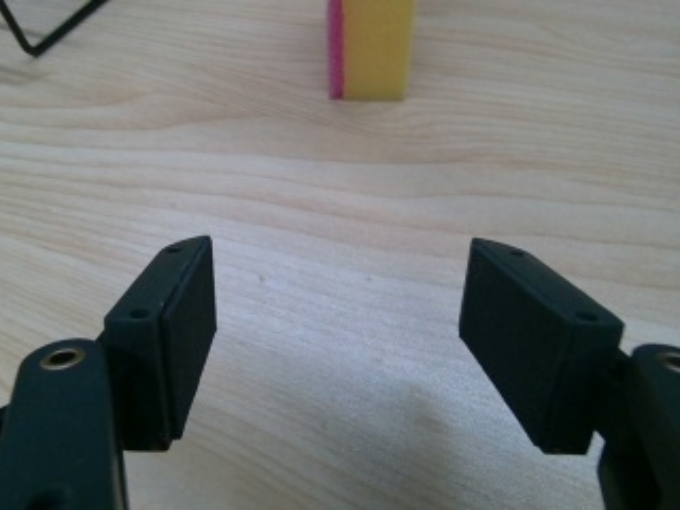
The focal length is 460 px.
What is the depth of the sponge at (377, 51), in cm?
17.0
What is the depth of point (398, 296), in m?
0.141
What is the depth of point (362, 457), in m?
0.116
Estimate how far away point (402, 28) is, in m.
0.162
